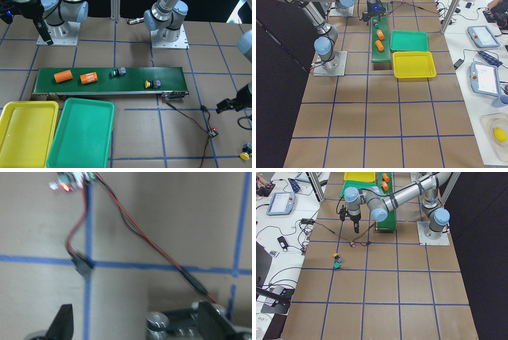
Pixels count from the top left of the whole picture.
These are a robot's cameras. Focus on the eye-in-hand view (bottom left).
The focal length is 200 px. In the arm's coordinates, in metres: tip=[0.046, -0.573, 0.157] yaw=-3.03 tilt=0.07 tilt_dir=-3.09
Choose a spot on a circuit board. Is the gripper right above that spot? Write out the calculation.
Circuit board: at (74, 176)
Spot straight below the gripper: (118, 259)
Error right in the image ~ -0.062 m
Error up in the image ~ 0.126 m
Image right, in the arm's axes = (cos(yaw), sin(yaw)) = (cos(-3.03), sin(-3.03)) = (-0.994, -0.111)
Image up, in the arm's axes = (-sin(yaw), cos(yaw)) = (0.111, -0.994)
Move = error right * image right + error up * image up = -0.062 * (-0.994, -0.111) + 0.126 * (0.111, -0.994) = (0.076, -0.118) m
Goal = tip + move = (0.046, -0.573) + (0.076, -0.118) = (0.122, -0.691) m
Distance to move = sqrt(0.076**2 + (-0.118)**2) = 0.140 m
Lined up (within 0.02 m)? 0.140 >= 0.02, so no
